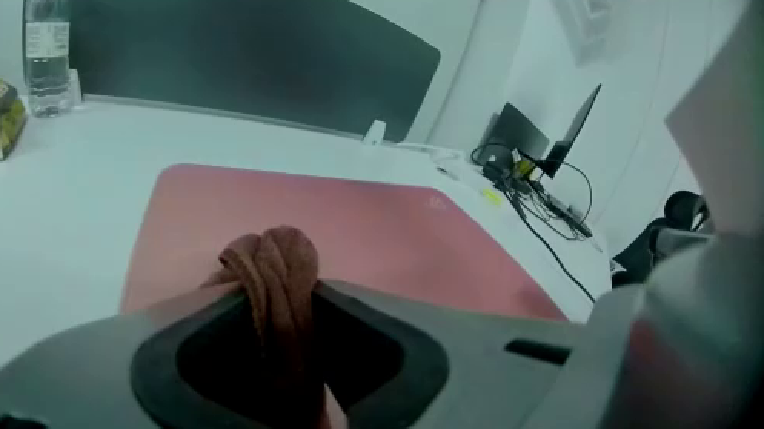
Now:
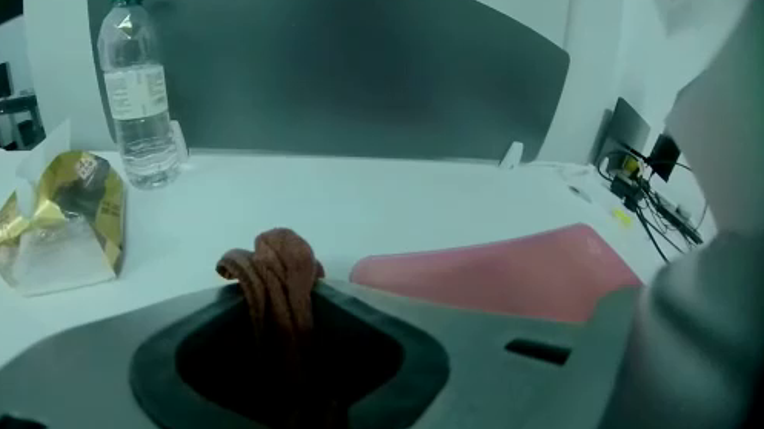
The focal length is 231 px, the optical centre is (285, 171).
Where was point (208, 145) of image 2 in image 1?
[102, 93]
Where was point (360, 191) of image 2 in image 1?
[210, 133]
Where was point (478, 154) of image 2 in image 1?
[346, 128]
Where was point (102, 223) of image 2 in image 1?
[3, 124]
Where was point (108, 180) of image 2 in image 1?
[14, 105]
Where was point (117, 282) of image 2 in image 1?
[4, 163]
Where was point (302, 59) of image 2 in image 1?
[176, 27]
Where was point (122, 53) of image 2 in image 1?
[41, 9]
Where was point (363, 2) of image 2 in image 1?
out of view
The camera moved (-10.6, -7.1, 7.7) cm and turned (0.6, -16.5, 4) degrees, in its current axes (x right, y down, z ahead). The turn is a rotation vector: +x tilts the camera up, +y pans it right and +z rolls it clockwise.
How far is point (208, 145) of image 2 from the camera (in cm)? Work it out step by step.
Match in image 1: (102, 93)
Lens distortion: too large to triangulate
Depth ≈ 30.8 cm
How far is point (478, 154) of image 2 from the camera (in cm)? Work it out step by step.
Match in image 1: (346, 128)
Lens distortion: too large to triangulate
Depth ≈ 34.0 cm
